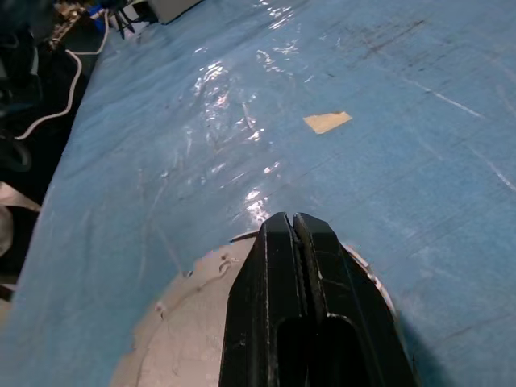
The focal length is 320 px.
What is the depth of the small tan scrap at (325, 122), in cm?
21.6
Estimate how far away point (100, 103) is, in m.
0.497
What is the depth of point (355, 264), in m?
0.073
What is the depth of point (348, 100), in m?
0.223
